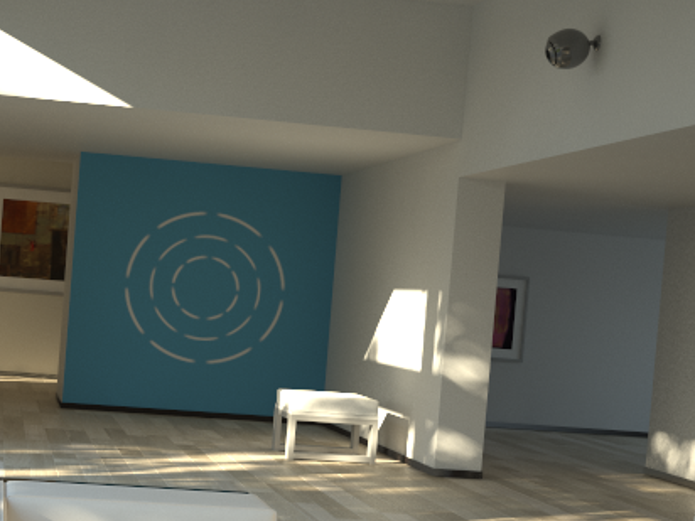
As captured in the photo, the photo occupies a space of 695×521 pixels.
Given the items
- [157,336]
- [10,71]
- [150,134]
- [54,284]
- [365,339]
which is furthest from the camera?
[54,284]

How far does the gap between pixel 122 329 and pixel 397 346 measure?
2.91 metres

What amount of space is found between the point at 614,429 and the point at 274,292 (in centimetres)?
400

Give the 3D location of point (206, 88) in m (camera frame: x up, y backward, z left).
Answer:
(1.08, -9.45, 0.89)

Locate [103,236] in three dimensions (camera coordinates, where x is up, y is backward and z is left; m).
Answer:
(0.20, -12.70, 2.08)

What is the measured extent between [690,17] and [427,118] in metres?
3.22

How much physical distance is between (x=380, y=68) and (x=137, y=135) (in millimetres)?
2219

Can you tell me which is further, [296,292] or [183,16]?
[296,292]

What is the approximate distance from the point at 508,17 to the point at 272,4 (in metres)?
1.50

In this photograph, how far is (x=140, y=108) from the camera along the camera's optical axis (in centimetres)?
939

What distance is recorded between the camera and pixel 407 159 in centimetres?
1109

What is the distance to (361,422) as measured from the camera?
10182mm

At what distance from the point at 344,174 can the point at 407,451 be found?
3.38m

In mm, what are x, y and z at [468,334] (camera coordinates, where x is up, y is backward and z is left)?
(-487, -9824, -779)

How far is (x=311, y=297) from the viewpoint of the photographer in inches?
516

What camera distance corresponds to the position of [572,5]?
26.6 feet

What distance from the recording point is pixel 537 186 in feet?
33.1

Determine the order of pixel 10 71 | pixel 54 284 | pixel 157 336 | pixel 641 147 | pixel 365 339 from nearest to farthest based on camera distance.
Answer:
1. pixel 641 147
2. pixel 10 71
3. pixel 365 339
4. pixel 157 336
5. pixel 54 284

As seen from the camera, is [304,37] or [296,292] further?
[296,292]

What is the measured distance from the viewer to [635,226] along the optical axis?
43.9 feet

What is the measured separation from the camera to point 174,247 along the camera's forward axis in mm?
12827

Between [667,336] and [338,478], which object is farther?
[667,336]

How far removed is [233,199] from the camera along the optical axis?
42.5 feet
